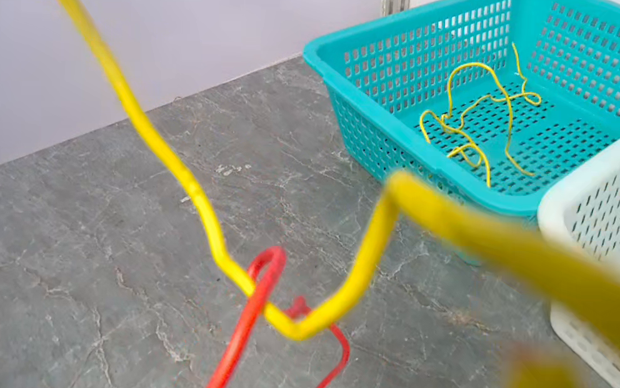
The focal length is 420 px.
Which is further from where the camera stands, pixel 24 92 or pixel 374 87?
pixel 24 92

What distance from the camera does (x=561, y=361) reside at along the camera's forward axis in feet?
0.898

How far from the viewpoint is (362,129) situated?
14.84 inches

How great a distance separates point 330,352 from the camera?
11.70 inches

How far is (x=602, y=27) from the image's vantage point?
0.459m

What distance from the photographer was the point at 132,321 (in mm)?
327

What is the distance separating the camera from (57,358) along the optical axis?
31.1 cm

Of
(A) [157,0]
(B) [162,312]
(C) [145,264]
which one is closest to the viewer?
(B) [162,312]

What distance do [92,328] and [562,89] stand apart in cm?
55.1

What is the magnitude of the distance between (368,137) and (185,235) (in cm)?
18.3

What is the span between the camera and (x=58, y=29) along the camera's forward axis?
48.9cm

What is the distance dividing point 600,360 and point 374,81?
31.4 centimetres

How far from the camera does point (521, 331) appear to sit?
0.974 ft

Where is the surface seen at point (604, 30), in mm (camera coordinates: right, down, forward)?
(333, -171, 455)

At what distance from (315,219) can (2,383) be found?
25.3 cm

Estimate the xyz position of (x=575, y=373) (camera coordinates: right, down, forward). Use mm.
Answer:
(184, 116, 268)

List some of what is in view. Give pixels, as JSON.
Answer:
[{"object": "red cable", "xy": [218, 380]}]

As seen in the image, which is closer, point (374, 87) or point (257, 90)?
point (374, 87)
